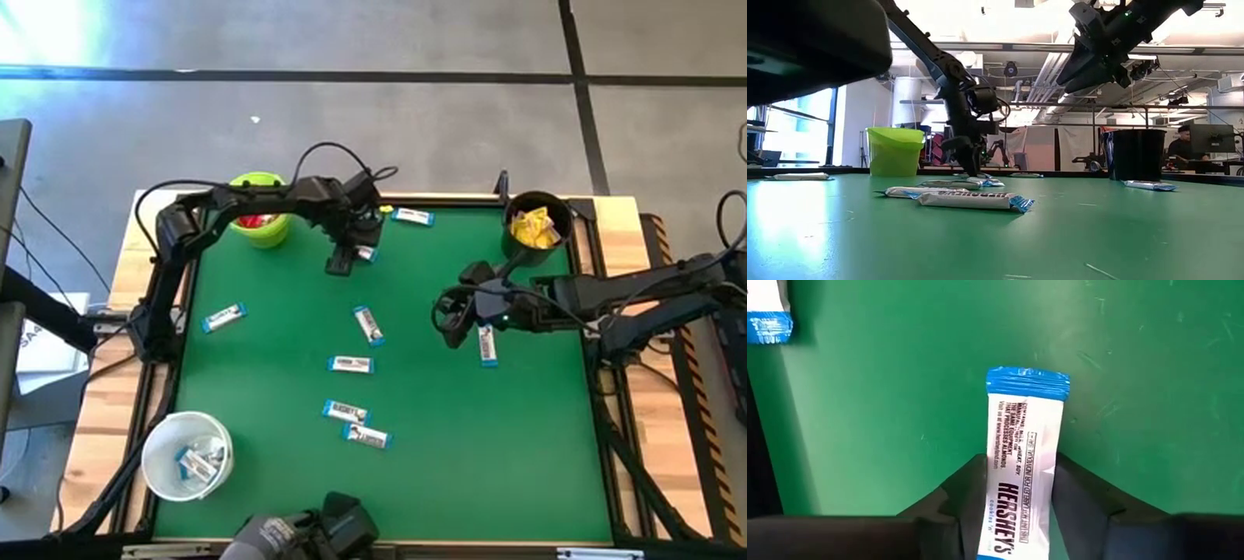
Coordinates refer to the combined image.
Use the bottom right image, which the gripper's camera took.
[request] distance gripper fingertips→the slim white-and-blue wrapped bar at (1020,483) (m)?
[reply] About 0.014 meters.
